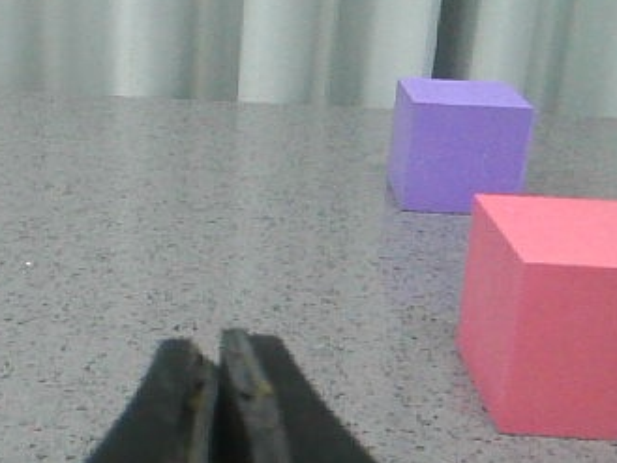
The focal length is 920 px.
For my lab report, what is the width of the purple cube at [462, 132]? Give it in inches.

2.7 in

